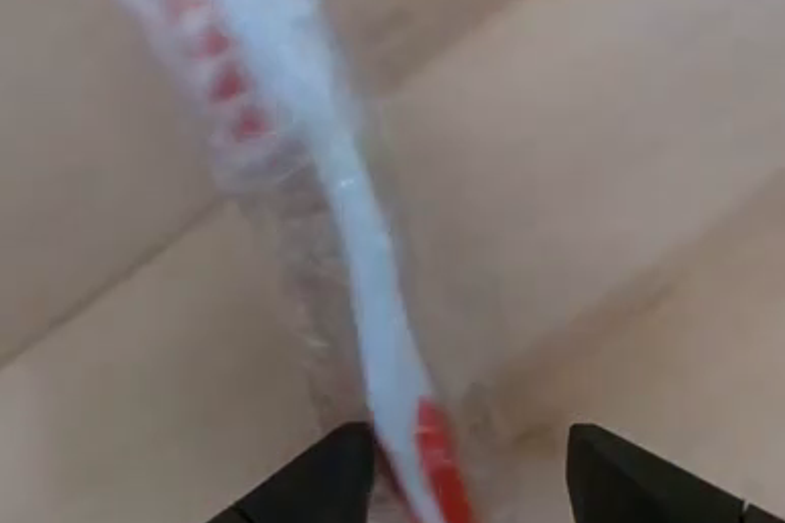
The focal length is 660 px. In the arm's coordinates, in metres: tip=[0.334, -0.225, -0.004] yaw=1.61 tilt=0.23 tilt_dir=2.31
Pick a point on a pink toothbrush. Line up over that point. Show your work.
Pink toothbrush: at (369, 318)
Going straight down, the gripper lands at: (465, 449)
Offset right in the picture ~ -0.016 m
Offset up in the picture ~ 0.023 m
Picture right, in the arm's axes = (cos(yaw), sin(yaw)) = (cos(1.61), sin(1.61)) = (-0.039, 0.999)
Picture up, in the arm's axes = (-sin(yaw), cos(yaw)) = (-0.999, -0.039)
Move = offset right * picture right + offset up * picture up = -0.016 * (-0.039, 0.999) + 0.023 * (-0.999, -0.039) = (-0.022, -0.017) m
Goal = tip + move = (0.334, -0.225) + (-0.022, -0.017) = (0.312, -0.242) m
Distance to move = sqrt((-0.022)**2 + (-0.017)**2) = 0.028 m
Lined up before the move (within 0.02 m)? 0.028 >= 0.02, so no
